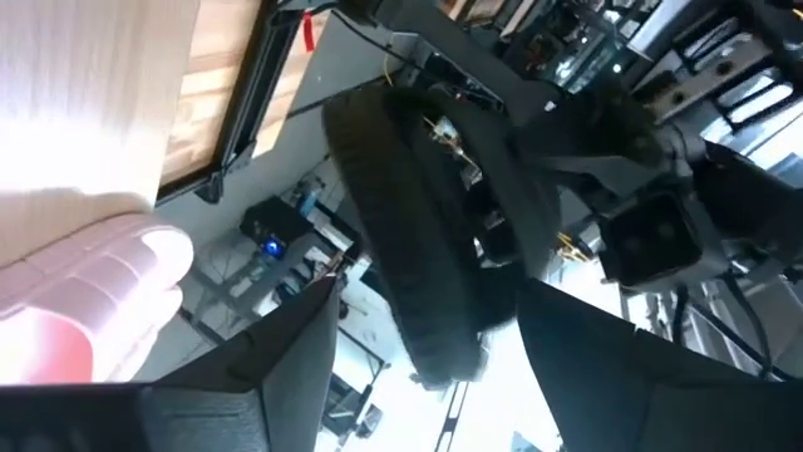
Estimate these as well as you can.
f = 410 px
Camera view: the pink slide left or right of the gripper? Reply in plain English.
Easy: left.
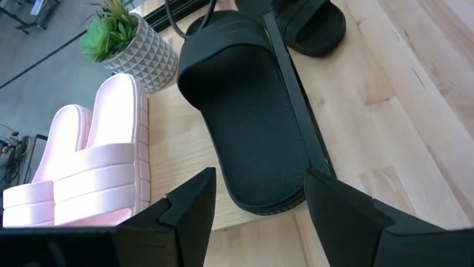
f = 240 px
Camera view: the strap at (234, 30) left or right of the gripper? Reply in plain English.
Easy: left.
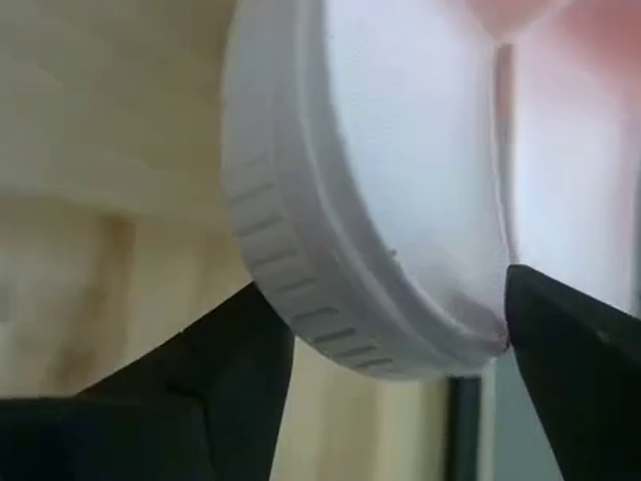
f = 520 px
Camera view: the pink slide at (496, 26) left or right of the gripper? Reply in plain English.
Easy: right.
